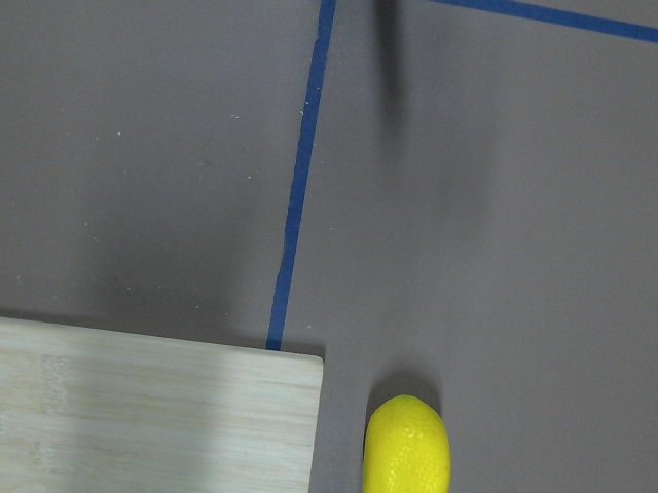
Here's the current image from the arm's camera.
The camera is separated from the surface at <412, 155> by 32.8 cm.
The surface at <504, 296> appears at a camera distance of 33.2 cm.
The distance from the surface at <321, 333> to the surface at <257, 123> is 15.0 cm.
